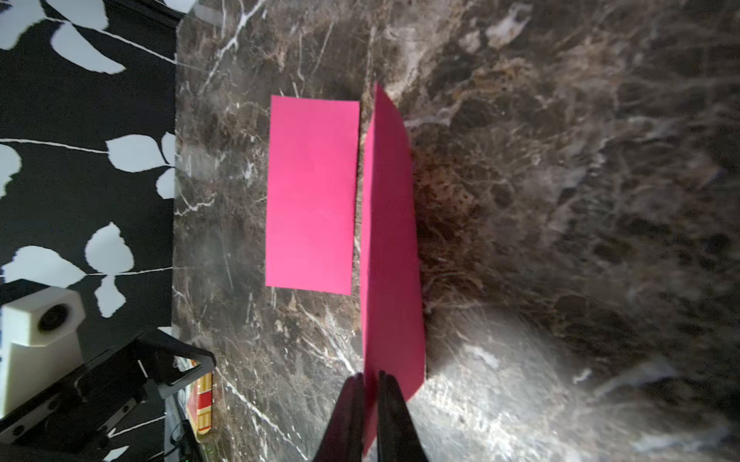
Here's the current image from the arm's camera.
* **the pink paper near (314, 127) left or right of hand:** left
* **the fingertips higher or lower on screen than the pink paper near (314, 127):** lower
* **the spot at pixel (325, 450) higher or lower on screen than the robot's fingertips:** lower
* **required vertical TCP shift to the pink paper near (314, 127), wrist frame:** up: 72 mm
